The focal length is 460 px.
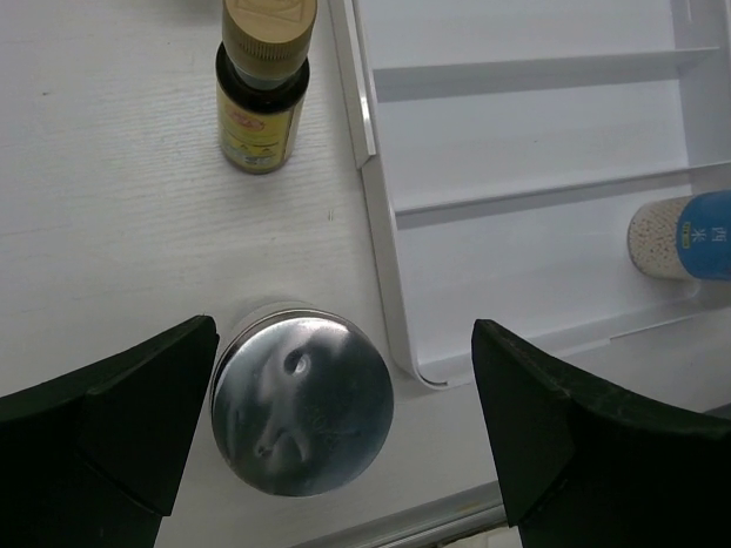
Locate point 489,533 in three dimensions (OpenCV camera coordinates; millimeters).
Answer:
(87, 182, 320)

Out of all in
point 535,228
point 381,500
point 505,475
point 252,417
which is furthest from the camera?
point 535,228

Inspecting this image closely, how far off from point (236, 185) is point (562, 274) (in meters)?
0.23

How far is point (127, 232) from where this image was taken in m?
0.26

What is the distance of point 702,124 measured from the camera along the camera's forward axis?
34.6 cm

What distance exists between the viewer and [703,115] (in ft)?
1.13

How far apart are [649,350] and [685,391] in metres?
0.05

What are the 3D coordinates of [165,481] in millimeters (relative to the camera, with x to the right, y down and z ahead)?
(-50, 52, 113)

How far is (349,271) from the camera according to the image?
0.30 m

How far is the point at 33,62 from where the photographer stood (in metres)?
0.25

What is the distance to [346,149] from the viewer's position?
29.5 centimetres

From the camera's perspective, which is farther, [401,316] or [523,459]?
[401,316]

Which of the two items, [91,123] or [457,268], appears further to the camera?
[457,268]

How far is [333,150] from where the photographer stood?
293mm

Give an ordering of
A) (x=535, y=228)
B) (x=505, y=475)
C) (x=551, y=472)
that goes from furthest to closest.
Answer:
(x=535, y=228), (x=505, y=475), (x=551, y=472)

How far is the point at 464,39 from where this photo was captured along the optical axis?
1.006 ft

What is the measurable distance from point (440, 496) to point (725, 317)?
277 millimetres

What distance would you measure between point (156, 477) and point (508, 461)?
8.5 cm

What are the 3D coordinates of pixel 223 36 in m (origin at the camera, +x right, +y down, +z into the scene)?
(-0.046, -0.077, 0.148)

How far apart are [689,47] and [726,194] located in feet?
0.43

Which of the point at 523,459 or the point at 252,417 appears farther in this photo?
the point at 252,417

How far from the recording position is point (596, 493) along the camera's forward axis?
0.232ft

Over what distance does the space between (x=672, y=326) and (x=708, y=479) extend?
1.224 feet
